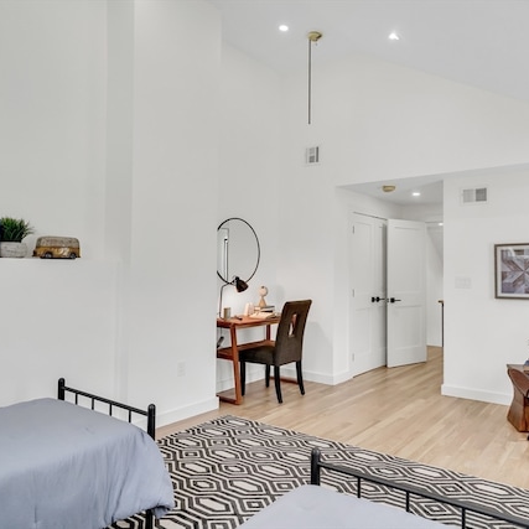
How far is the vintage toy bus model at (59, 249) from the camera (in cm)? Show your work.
Opposite edges: (34, 247), (80, 248)
Actual size ≈ 33.4 cm
Size in the image = sqrt((80 - 34)^2 + (248 - 247)^2) = 46 px
Focal length ≈ 450 px
Depth = focal length * actual size / size in the image = 450 * 33.4 / 46 = 326.7 cm
